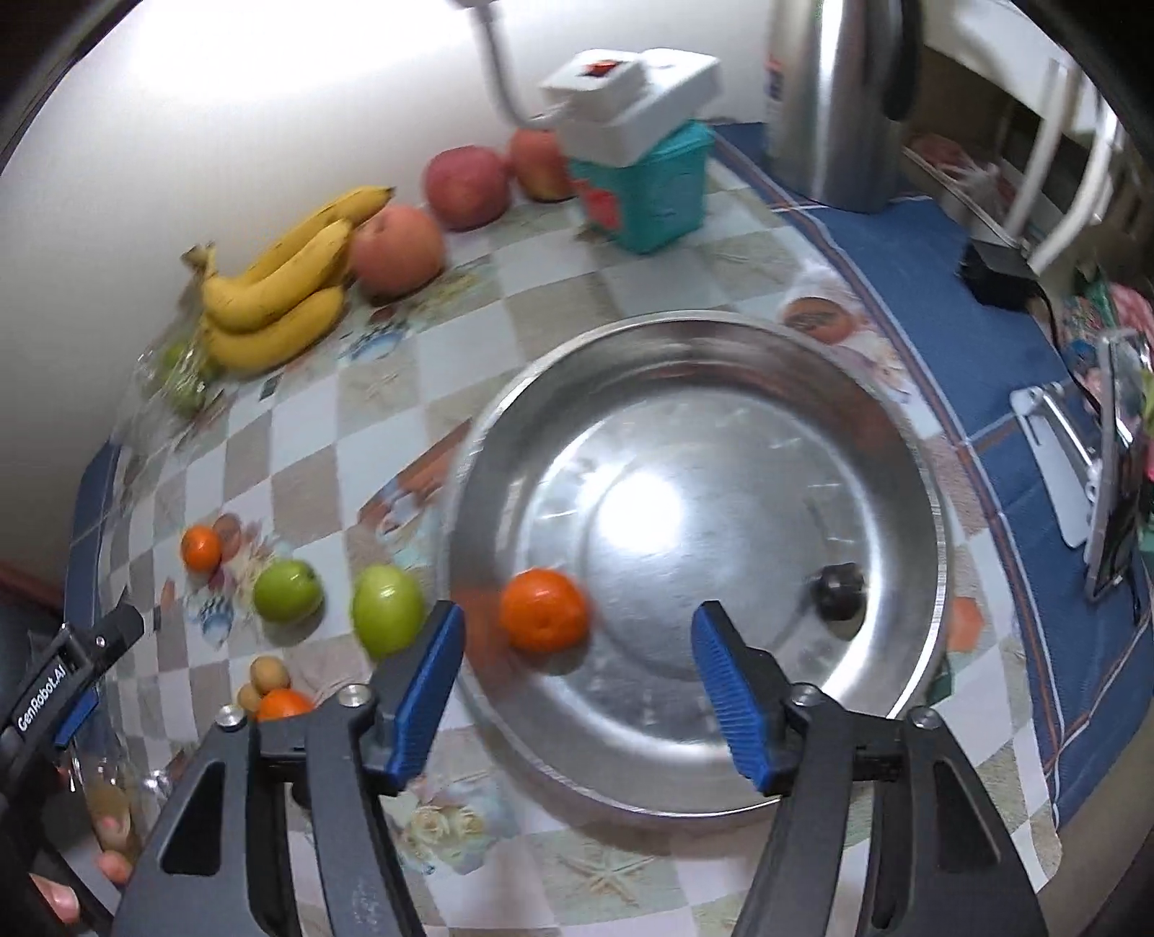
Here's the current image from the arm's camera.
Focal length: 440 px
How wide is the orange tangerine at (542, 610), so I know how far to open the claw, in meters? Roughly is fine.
0.04 meters
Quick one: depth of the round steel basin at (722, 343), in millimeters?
210 millimeters
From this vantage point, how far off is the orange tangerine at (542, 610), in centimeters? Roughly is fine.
18 centimeters
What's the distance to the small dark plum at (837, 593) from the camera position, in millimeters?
165 millimeters
